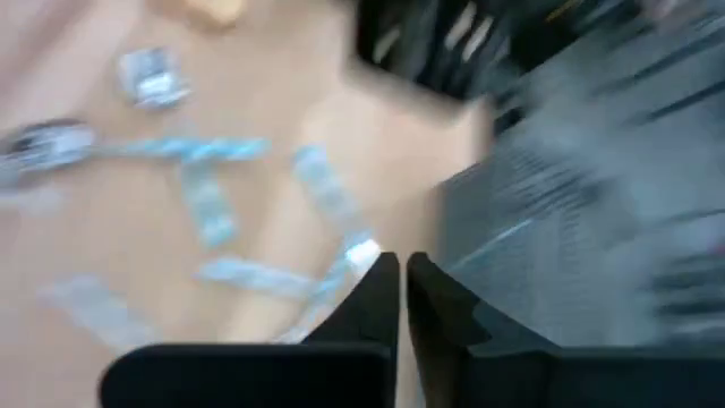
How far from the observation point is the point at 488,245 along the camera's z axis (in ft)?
1.338

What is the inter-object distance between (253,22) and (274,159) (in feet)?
0.610

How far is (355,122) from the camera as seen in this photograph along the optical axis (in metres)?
0.489

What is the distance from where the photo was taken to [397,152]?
51.1cm

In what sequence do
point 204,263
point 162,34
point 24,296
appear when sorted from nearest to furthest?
point 24,296, point 204,263, point 162,34

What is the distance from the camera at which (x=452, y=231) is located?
48.0cm

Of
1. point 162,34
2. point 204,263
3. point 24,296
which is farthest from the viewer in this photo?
point 162,34

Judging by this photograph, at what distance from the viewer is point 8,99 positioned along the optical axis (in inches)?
11.84

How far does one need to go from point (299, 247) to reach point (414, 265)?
30.7 cm

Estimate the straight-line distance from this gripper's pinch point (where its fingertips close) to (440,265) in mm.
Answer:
379

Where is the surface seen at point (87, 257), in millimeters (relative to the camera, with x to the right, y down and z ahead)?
(-225, 42, 295)

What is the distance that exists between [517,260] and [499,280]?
2.9 cm

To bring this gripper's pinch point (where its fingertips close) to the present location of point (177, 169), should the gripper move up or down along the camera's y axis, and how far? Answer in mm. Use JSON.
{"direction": "up", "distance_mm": 54}

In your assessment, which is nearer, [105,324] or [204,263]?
[105,324]

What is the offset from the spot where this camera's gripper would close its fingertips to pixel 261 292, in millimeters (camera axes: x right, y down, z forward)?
(-112, 66, 248)

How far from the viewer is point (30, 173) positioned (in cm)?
29.2

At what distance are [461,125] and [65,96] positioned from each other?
517 mm

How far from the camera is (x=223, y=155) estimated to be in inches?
14.94

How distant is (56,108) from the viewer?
1.036 ft

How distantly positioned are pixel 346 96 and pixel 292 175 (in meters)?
0.148

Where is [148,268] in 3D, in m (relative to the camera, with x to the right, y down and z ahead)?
(-0.187, 0.053, 0.315)

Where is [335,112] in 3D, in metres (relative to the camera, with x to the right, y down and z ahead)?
(-0.037, -0.122, 0.477)

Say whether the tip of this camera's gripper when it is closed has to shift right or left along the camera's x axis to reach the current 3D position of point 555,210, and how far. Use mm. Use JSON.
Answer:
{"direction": "right", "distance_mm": 224}

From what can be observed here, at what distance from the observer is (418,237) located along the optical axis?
0.483 metres

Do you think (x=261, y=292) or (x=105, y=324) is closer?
(x=105, y=324)

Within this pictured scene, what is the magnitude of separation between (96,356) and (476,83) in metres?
0.328

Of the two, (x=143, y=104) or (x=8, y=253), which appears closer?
(x=8, y=253)
